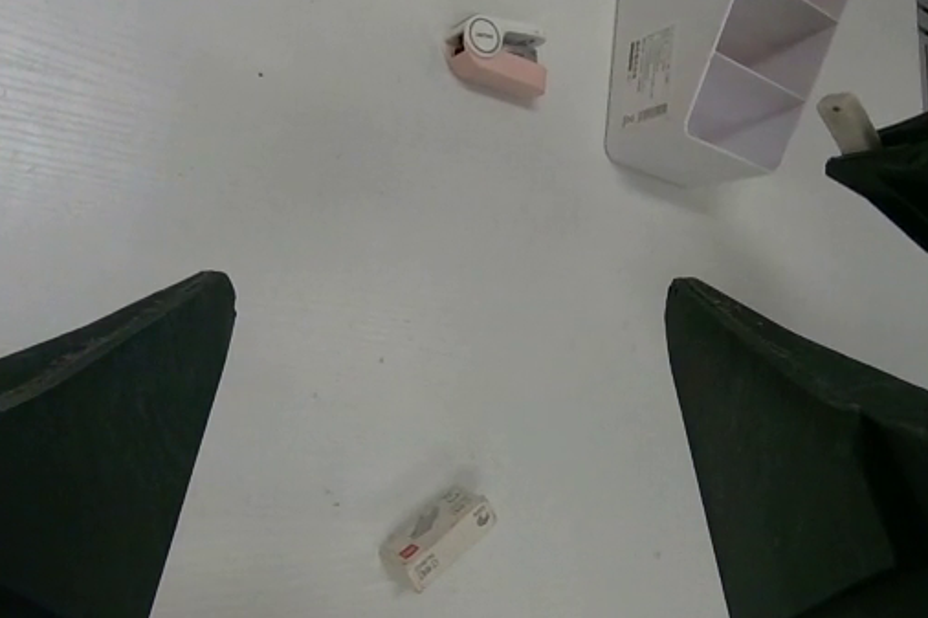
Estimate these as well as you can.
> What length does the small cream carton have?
6.1 centimeters
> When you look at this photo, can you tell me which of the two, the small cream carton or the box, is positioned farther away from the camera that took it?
the box
